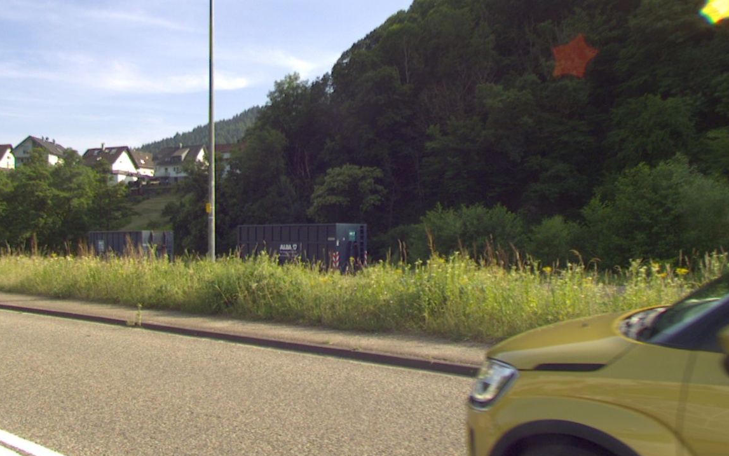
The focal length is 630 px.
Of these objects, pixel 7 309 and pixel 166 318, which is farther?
pixel 7 309

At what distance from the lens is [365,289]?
375 inches

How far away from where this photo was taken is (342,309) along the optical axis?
9248mm

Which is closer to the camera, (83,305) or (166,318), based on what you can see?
(166,318)

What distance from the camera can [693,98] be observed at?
75.1 m

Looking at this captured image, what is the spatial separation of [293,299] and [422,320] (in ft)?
7.48

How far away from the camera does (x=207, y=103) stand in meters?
13.9

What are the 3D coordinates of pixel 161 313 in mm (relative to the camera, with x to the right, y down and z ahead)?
(-3525, 1443, 10655)

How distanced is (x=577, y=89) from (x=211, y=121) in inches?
3015

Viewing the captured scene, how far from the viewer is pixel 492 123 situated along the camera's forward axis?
78328 millimetres

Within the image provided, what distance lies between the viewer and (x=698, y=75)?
77.9 m

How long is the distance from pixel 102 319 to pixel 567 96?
75.4 m

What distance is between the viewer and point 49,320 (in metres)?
10.3

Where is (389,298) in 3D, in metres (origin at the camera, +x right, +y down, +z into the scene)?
(0.33, 0.98, 9.10)

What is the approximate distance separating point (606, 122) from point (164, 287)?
259 feet

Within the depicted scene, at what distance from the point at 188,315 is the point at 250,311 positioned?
1.16 meters

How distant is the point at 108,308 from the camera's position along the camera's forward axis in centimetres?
1143

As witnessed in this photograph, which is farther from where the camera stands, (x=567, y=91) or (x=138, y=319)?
(x=567, y=91)

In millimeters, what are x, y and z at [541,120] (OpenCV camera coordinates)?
(21709, -12975, 81903)

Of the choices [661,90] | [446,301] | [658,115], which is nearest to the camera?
[446,301]

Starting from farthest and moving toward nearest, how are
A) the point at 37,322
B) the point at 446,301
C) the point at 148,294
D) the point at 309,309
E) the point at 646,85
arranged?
the point at 646,85 > the point at 148,294 > the point at 37,322 > the point at 309,309 > the point at 446,301

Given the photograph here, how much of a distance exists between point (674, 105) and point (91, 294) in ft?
232

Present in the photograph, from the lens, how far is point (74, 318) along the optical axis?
10.4 m
